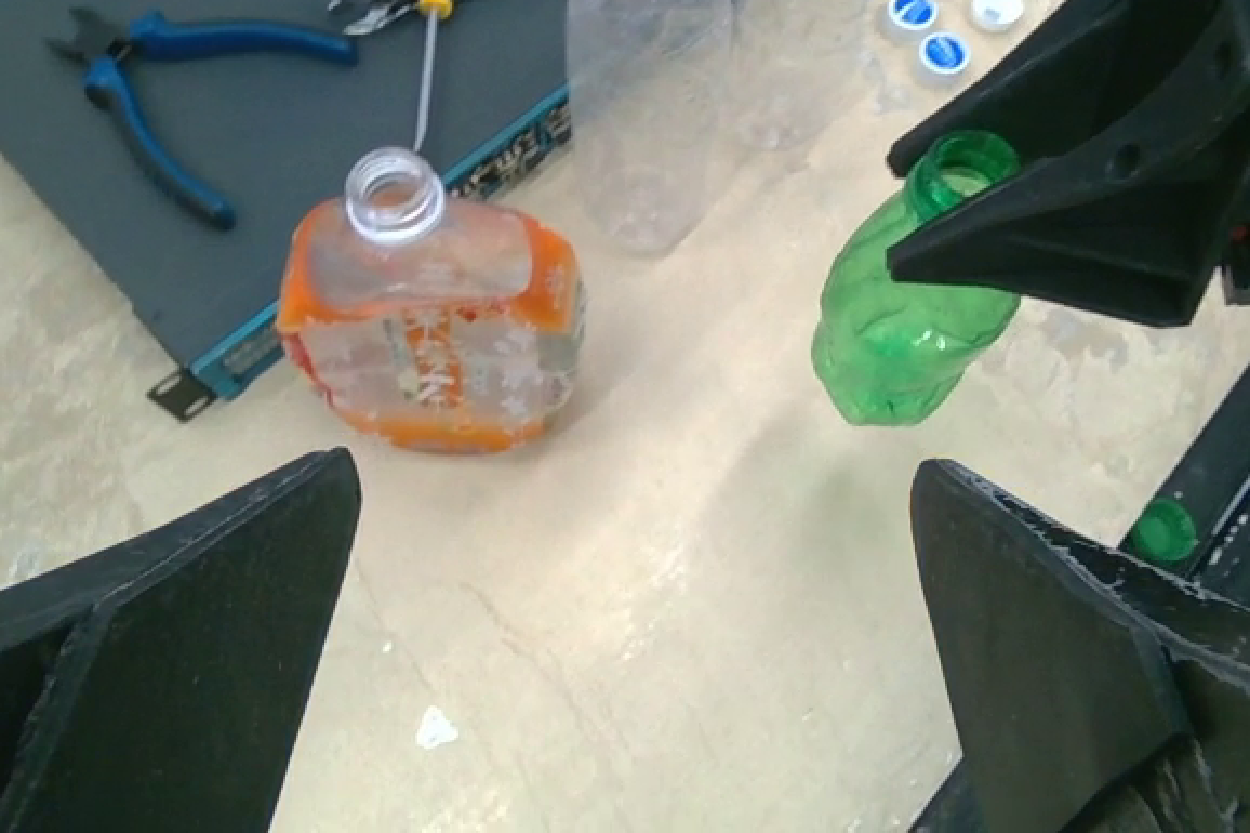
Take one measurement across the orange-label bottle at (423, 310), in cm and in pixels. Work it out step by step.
True size ~ 13.0 cm
Opposite edges: (293, 237), (570, 393)
Apparent size = sqrt((570 - 293)**2 + (393 - 237)**2) = 318 px
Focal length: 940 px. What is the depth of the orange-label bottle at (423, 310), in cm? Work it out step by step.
Depth = focal length * true size / apparent size = 940 * 13.0 / 318 = 38.4 cm
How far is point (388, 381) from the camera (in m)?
0.41
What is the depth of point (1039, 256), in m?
0.25
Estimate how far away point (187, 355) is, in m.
0.42
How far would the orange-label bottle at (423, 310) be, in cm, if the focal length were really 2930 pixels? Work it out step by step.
Depth = focal length * true size / apparent size = 2930 * 13.0 / 318 = 119.8 cm
